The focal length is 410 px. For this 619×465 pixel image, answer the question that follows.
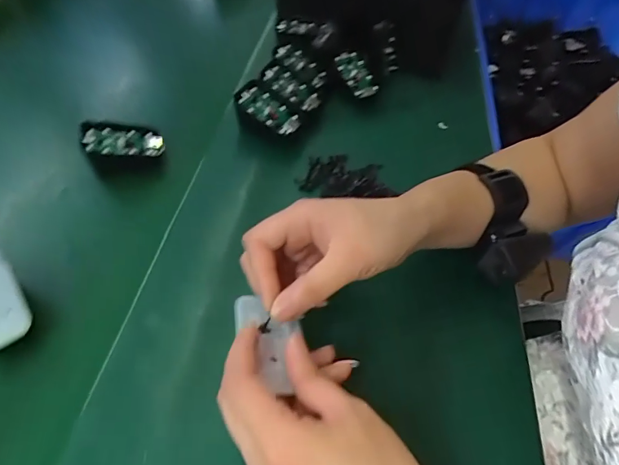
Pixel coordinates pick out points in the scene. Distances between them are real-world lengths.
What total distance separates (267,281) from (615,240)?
7.62 inches

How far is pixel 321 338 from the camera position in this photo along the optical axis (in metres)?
0.30

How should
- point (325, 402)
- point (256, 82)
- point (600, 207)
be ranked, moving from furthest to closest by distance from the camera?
1. point (256, 82)
2. point (600, 207)
3. point (325, 402)

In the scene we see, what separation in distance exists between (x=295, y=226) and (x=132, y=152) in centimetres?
20.9

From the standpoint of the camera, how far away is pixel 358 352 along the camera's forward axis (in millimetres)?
302

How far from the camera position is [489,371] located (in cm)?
29.1

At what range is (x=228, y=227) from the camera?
1.286 ft

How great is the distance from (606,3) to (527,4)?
136 mm

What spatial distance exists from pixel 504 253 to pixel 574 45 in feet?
2.32

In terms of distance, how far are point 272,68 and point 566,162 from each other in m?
0.29

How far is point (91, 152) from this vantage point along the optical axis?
364mm

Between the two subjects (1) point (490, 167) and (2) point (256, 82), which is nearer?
(1) point (490, 167)

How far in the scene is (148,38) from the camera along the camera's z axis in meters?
1.14

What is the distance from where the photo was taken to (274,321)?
244mm

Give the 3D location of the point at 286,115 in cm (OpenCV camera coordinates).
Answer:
(-2.3, -11.8, 41.3)

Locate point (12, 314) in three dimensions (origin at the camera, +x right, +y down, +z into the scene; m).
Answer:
(-0.197, 0.054, 0.270)

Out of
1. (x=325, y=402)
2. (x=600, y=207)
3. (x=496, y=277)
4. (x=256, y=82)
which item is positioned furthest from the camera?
(x=256, y=82)

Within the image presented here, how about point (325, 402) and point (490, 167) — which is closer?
point (325, 402)

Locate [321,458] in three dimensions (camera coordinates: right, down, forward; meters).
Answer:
(0.005, 0.099, 0.177)

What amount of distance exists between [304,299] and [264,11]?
0.75 m

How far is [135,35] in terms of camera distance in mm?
1140

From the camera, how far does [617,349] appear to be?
200 mm

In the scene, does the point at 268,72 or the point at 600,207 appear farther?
the point at 268,72
